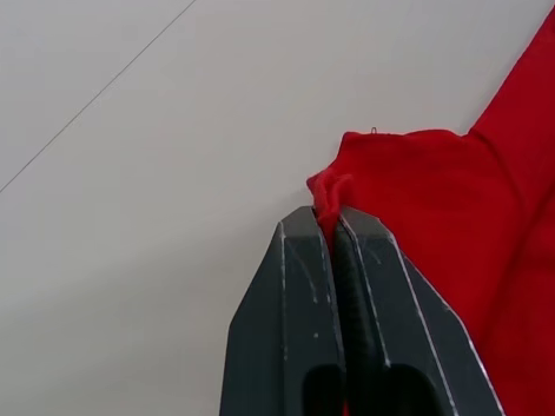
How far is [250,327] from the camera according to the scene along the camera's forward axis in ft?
0.207

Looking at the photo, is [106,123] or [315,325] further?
[106,123]

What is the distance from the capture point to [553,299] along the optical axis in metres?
0.109

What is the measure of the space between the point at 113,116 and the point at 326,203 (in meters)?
0.162

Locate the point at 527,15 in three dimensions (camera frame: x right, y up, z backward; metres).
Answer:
(0.106, 0.082, -0.192)

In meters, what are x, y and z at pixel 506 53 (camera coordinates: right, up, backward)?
(0.092, 0.062, -0.182)

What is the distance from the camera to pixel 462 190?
127 millimetres

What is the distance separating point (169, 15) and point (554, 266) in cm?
23.5

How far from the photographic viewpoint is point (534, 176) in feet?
0.426

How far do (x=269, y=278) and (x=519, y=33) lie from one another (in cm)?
17.7

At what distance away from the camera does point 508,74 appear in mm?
162

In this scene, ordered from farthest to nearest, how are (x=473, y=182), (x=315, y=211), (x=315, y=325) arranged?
(x=473, y=182), (x=315, y=211), (x=315, y=325)

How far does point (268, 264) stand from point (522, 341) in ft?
0.226

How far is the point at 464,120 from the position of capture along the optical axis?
0.164m

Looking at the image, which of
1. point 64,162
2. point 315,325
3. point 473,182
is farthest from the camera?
point 64,162

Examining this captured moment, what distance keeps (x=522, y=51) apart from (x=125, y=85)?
0.185 m

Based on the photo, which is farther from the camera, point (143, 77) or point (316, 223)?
point (143, 77)

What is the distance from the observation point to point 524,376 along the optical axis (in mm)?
100

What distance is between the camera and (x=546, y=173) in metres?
0.131

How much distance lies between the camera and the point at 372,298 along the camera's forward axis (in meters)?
0.065

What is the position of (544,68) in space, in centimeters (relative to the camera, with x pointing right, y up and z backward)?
(9.3, 4.8, -15.9)

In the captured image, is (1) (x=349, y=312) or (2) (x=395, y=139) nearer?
(1) (x=349, y=312)
